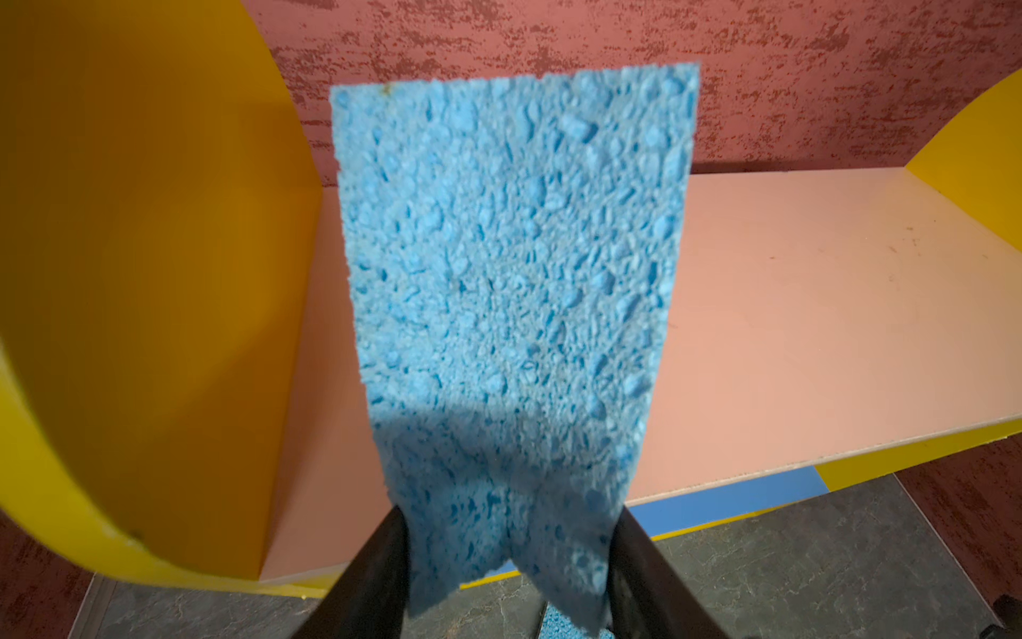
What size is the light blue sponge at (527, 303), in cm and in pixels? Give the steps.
True span ≈ 10.3 cm
Edge pixels: (514, 78), (546, 595)
Span in pixels = sqrt((546 - 514)^2 + (595 - 78)^2) = 518 px
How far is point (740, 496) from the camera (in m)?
0.41
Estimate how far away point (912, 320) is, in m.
0.21
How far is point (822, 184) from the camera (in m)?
0.29
